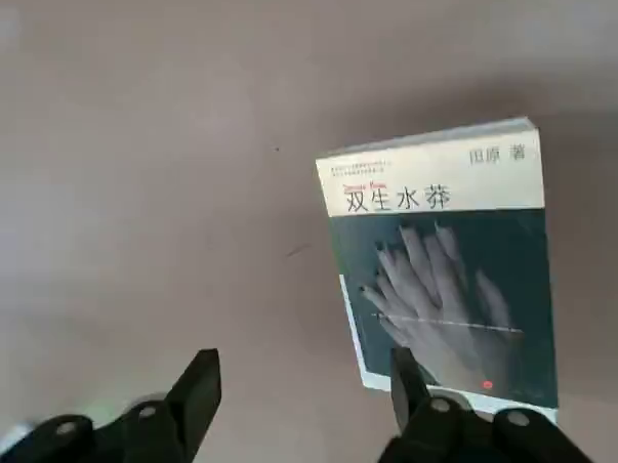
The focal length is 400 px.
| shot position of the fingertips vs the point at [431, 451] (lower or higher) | higher |
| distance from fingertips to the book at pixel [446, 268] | 181 millimeters |
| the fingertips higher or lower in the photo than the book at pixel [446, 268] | lower |
